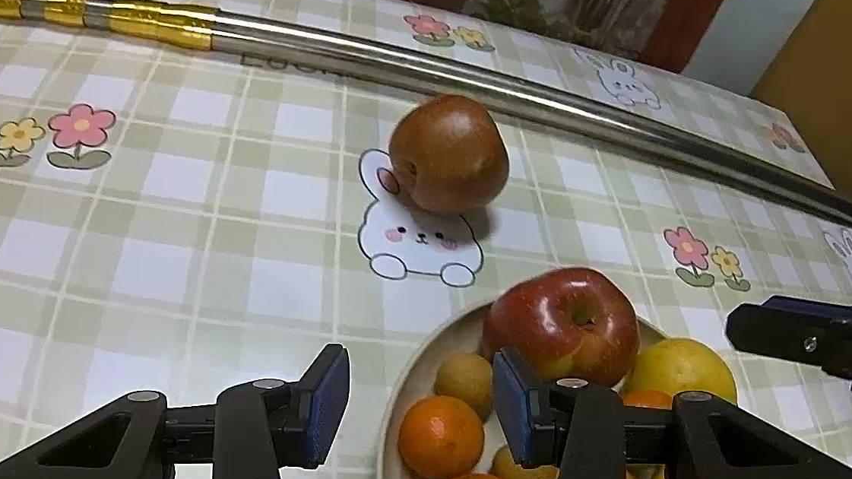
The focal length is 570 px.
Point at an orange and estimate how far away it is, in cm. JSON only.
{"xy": [438, 432], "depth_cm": 20.9}
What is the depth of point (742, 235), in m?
0.42
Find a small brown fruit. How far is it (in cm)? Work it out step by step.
Position in the image: (448, 147)
Edges: (422, 104), (474, 208)
Size in the image = √((474 − 422)² + (208 − 104)²) = 116 px
True size ≈ 6.3 cm
Distance from the camera = focal length × true size / size in the image = 570 × 6.3 / 116 = 31.0 cm
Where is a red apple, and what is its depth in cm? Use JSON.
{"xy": [570, 321], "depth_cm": 23.1}
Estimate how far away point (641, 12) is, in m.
0.74
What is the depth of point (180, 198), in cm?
28.3
